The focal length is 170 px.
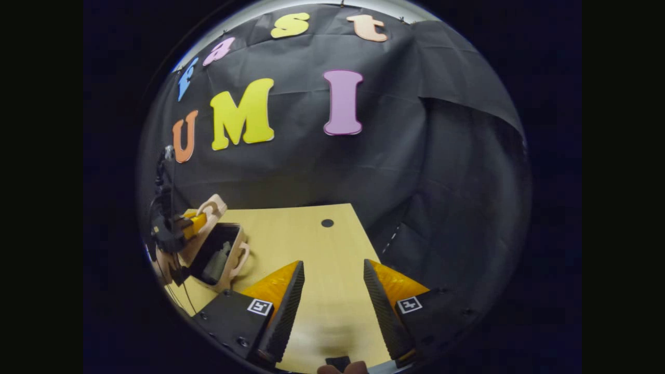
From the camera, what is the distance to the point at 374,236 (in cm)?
106.6

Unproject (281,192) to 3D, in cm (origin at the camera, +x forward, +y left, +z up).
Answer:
(81.1, 23.4, 5.8)

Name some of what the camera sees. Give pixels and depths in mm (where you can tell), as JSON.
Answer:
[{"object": "suitcase", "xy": [215, 249]}, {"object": "wooden table", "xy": [312, 249], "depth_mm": 597}]

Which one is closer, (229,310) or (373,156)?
(229,310)

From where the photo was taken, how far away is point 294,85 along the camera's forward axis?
543 millimetres

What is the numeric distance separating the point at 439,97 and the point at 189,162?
129.0 cm

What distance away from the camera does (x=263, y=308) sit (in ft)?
0.228

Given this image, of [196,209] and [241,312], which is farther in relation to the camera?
[196,209]

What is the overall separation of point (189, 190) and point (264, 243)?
1.722 feet

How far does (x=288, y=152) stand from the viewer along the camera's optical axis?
2.310 feet

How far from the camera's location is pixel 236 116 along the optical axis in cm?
57.8

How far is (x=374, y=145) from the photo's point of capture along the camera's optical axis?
75.1cm

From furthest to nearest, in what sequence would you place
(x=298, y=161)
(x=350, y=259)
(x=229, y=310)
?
(x=298, y=161) > (x=350, y=259) > (x=229, y=310)

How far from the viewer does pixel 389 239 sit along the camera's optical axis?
3.654 feet

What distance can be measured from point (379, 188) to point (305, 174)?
1.299 feet

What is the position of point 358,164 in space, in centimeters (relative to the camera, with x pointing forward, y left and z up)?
(78.7, -13.8, 20.8)

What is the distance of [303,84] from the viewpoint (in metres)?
0.545

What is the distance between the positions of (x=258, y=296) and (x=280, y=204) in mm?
793
